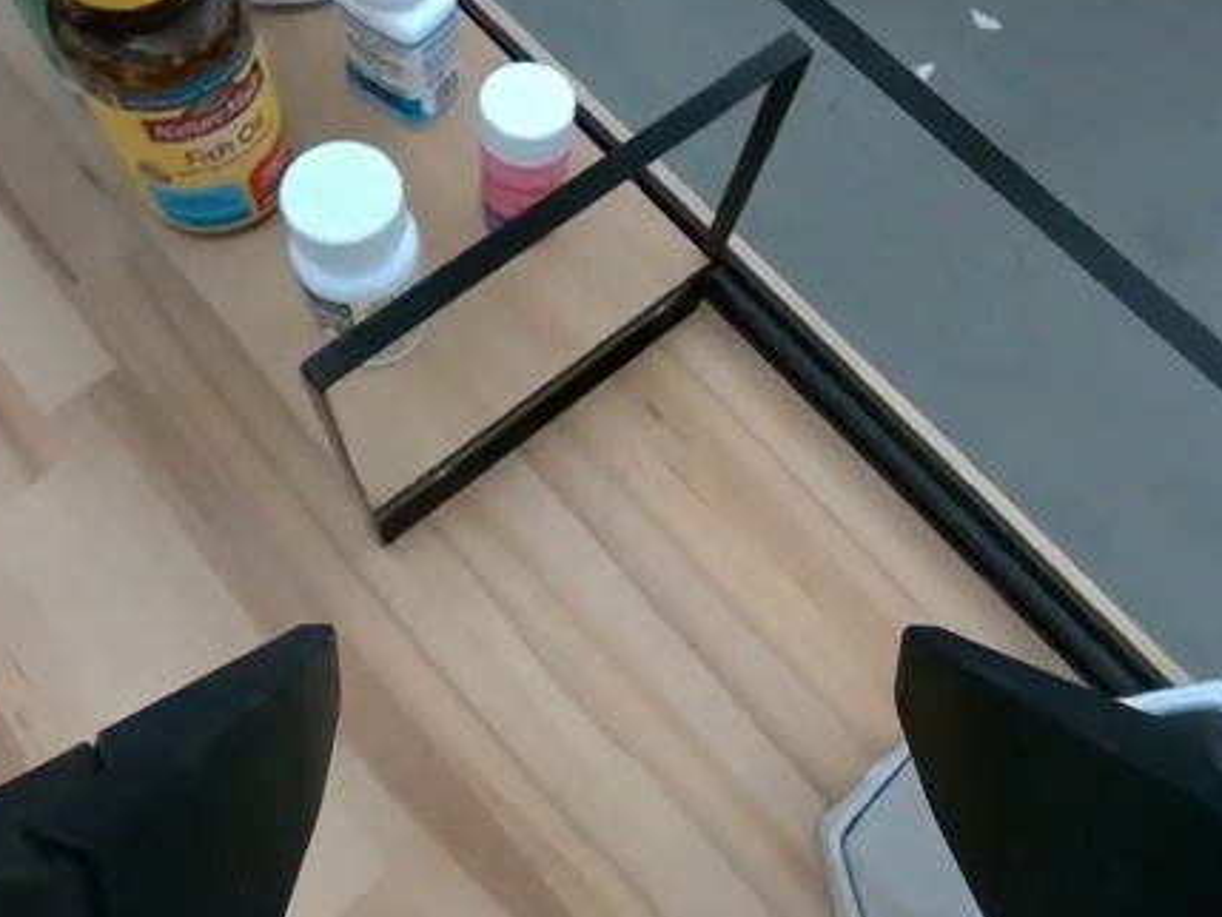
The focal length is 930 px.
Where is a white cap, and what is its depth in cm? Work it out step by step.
Location: (528, 95)
Edge pixels: (528, 64), (528, 166)
Size in pixels = 166 - 64 = 102 px
Physical size ~ 4.0 cm
Depth = focal length * physical size / size in pixels = 930 * 4.0 / 102 = 36.5 cm
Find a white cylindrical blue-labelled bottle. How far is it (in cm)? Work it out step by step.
Location: (420, 78)
Edge pixels: (346, 55), (457, 55)
Size in pixels = 457 - 346 = 111 px
Physical size ~ 5.1 cm
Depth = focal length * physical size / size in pixels = 930 * 5.1 / 111 = 42.7 cm
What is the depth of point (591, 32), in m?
1.60
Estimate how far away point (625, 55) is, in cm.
159.4
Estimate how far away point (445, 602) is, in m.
0.43
